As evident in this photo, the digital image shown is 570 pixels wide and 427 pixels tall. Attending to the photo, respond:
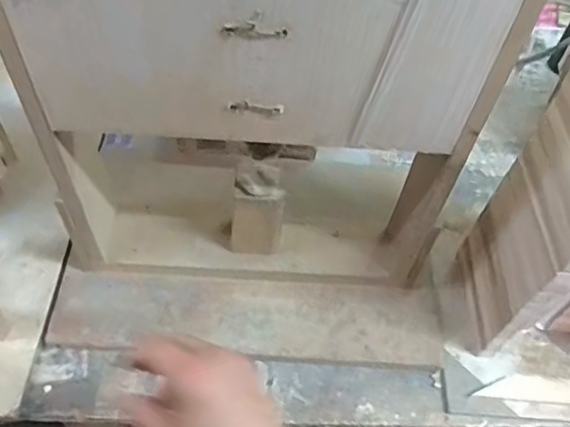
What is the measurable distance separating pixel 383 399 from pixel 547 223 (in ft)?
0.86

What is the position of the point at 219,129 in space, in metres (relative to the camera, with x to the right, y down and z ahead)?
(-0.056, -0.072, 0.451)

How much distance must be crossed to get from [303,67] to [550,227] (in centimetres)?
27.6

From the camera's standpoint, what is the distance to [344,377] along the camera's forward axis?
610 millimetres

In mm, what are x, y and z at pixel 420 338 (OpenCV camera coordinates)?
(160, 148, 626)

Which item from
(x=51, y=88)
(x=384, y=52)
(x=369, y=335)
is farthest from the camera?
(x=369, y=335)

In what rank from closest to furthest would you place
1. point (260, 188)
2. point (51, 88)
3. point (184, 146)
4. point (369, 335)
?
point (51, 88)
point (260, 188)
point (369, 335)
point (184, 146)

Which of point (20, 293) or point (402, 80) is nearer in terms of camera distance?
point (402, 80)

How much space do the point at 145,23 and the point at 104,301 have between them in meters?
0.36

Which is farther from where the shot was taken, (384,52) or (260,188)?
(260,188)

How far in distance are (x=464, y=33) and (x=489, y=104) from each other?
74 millimetres

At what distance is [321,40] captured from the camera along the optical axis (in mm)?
379

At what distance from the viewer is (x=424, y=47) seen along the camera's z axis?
1.247 ft

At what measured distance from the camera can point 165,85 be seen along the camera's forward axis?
1.362ft

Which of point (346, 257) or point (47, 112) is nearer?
point (47, 112)

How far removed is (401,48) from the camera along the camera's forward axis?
1.247 feet

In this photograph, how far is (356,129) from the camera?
0.45 meters

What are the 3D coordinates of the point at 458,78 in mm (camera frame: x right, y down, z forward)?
(132, -103, 404)

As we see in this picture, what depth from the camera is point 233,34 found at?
14.64 inches

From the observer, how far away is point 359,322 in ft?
2.08

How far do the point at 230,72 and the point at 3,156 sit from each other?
45.2 cm

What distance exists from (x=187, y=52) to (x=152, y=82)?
0.04m

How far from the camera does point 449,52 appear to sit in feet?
1.26
